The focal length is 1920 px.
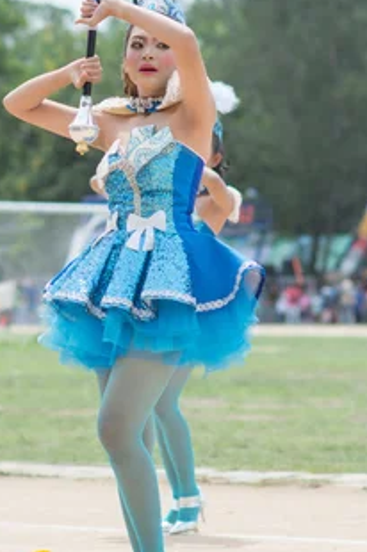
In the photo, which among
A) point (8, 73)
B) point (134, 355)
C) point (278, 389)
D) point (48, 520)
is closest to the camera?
point (134, 355)

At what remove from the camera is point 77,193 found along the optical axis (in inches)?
2803

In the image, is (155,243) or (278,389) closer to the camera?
(155,243)

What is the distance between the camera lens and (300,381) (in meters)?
23.7

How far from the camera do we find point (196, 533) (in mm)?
9427

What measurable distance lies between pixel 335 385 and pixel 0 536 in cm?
1384

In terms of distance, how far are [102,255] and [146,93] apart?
1.99ft

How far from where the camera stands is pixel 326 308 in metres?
54.6

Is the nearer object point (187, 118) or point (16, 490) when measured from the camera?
point (187, 118)

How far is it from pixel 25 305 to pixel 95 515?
95.3 feet

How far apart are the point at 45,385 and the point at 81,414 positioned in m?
5.13

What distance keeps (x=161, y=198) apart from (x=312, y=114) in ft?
184

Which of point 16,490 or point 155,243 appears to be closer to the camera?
point 155,243

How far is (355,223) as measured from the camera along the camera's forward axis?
6573 centimetres

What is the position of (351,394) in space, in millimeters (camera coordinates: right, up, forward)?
(1821, -1281, 20860)

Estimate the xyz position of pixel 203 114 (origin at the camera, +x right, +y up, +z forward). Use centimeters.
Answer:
(7, 56, 670)

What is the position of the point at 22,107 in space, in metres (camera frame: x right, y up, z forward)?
(-0.59, 0.62, 7.06)

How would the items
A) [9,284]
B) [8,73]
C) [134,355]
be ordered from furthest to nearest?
1. [8,73]
2. [9,284]
3. [134,355]

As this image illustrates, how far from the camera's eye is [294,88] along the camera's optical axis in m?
62.0

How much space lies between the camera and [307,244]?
6647 centimetres

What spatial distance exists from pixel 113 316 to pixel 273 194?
197ft

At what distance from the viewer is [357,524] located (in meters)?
9.69

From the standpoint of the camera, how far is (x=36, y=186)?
2816 inches
